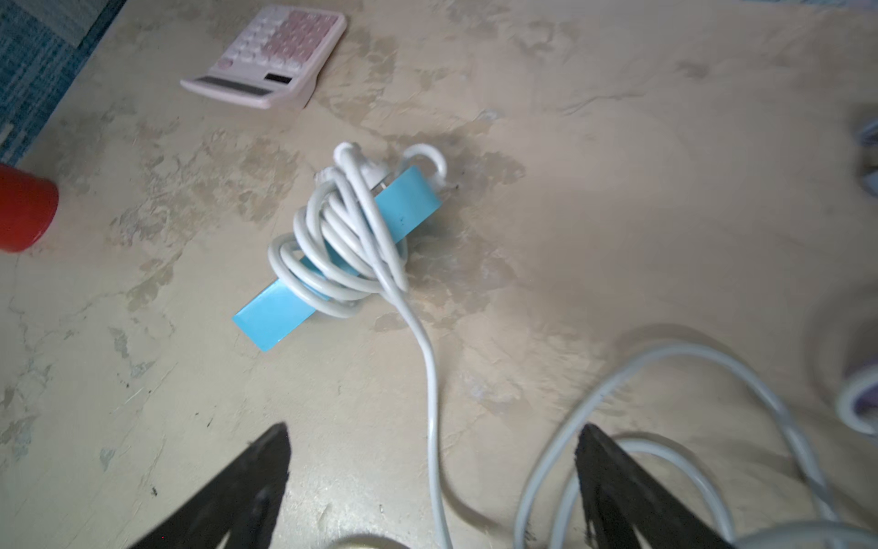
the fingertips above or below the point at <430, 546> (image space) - above
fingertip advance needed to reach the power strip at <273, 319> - 11 cm
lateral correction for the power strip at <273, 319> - left
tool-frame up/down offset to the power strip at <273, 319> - down by 3 cm
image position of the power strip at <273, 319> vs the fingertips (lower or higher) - higher
